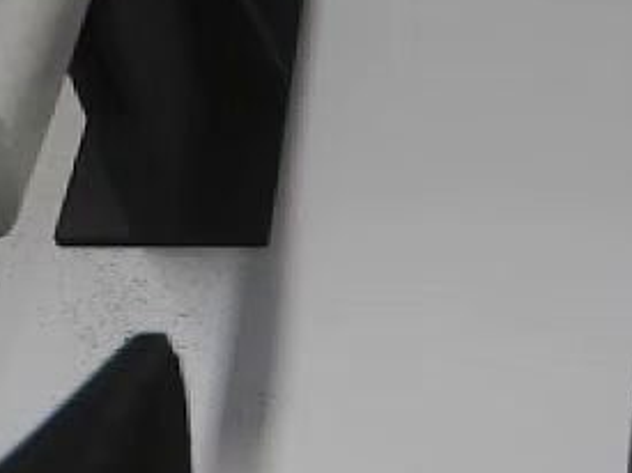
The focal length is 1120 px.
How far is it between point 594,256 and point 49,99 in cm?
20.7

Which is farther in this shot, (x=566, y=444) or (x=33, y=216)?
(x=33, y=216)

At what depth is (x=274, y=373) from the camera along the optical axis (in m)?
0.39

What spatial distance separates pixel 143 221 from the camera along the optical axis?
0.41 metres

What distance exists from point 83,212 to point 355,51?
0.424 feet

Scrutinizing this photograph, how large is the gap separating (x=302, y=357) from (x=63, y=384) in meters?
0.08

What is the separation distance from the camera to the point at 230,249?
1.382 feet

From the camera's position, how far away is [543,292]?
1.297 ft

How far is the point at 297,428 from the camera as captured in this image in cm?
37.8

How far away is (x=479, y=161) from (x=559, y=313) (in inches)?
2.87

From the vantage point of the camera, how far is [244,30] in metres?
0.43

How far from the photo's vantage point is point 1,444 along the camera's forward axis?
0.39 metres

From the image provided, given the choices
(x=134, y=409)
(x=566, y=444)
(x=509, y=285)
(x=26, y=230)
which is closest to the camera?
(x=134, y=409)

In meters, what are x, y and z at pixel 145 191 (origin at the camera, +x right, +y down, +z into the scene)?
(-0.058, -0.016, 0.398)

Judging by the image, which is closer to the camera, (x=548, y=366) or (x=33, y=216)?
(x=548, y=366)

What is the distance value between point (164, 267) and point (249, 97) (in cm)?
8.1

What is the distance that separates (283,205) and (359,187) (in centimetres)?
3.0

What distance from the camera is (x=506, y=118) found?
44.2 cm

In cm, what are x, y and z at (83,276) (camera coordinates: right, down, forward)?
(-8.4, 1.4, 42.2)

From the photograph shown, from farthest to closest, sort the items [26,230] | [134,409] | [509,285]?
[26,230] → [509,285] → [134,409]

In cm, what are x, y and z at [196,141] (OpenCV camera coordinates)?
(-4.4, -3.6, 42.5)

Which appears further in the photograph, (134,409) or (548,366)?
(548,366)

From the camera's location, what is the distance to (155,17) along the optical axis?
37.3 centimetres
